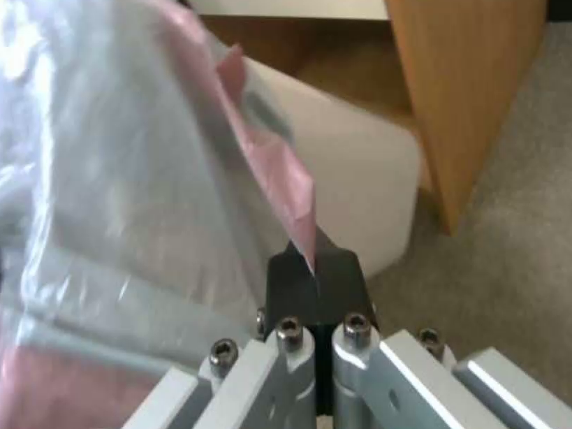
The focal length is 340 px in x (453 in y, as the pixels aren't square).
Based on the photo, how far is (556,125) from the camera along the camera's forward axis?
46.4cm

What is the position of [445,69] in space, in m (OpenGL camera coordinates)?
(0.181, 0.123, -0.380)

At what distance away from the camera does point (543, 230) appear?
423 mm

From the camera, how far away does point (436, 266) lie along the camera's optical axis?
18.69 inches

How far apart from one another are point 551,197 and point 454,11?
0.746 feet

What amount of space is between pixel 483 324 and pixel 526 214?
125 millimetres

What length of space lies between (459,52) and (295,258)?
36.7 cm

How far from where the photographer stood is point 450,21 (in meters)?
0.361

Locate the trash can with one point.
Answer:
[352, 168]

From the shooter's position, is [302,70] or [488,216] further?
[302,70]

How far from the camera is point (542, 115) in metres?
0.479

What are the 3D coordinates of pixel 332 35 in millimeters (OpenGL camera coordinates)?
(96, 275, -688)

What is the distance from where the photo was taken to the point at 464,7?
37.4cm

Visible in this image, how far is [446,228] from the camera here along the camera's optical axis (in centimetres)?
47.7

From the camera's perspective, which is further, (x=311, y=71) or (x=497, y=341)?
(x=311, y=71)

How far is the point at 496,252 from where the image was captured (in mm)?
442

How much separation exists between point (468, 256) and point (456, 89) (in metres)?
0.167

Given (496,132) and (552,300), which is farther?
(496,132)
